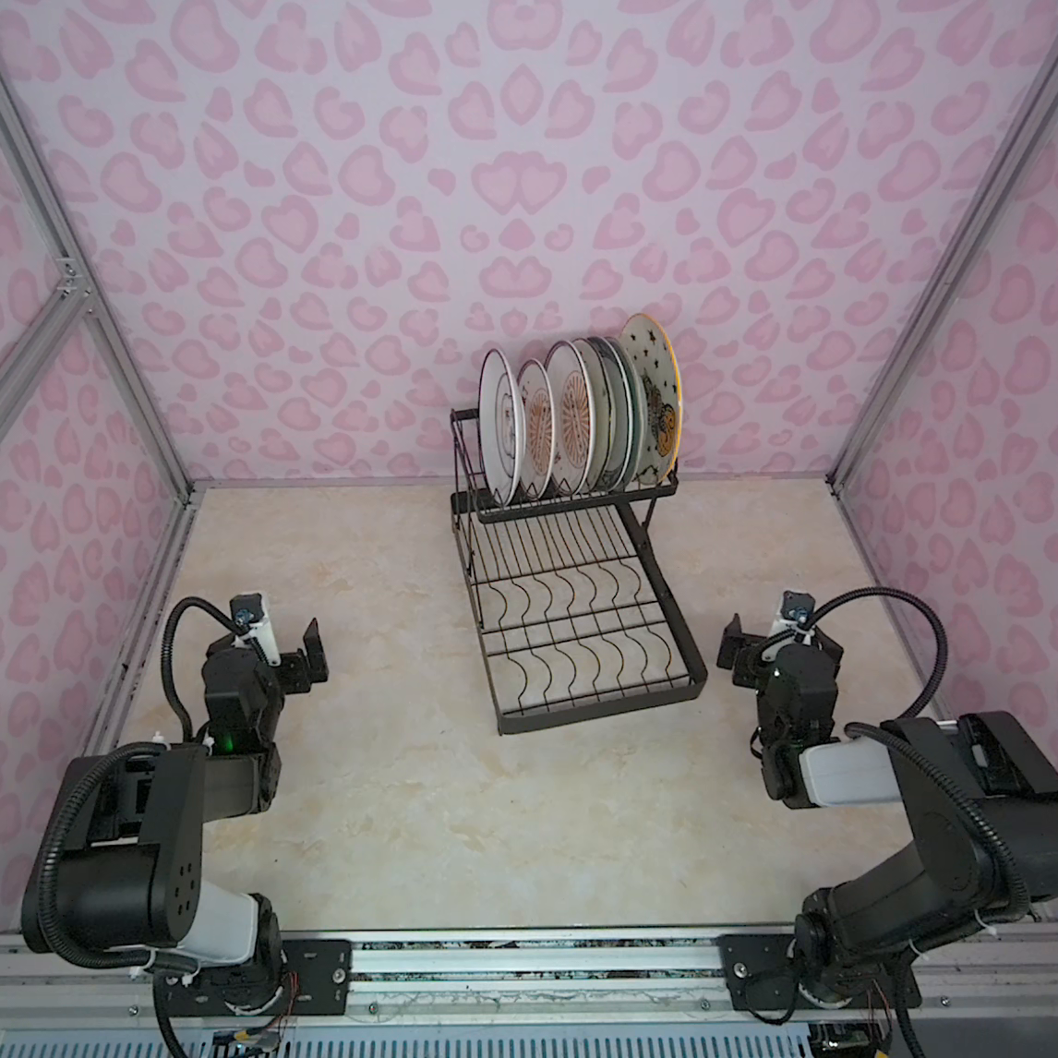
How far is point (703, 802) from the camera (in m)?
0.87
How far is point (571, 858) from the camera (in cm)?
83.1
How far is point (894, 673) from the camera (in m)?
0.99
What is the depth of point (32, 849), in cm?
43.1
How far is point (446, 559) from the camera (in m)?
1.11
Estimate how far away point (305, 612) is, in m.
1.07
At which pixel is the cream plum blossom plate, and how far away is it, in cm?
(598, 468), 83.7 cm
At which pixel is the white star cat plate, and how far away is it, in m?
(664, 423), 0.868 m
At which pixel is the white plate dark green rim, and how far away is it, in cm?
(620, 462), 84.1 cm
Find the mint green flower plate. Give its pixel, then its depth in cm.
(623, 463), 84.1 cm
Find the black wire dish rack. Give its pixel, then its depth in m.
(581, 614), 1.027 m
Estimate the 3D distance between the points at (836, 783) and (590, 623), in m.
0.40
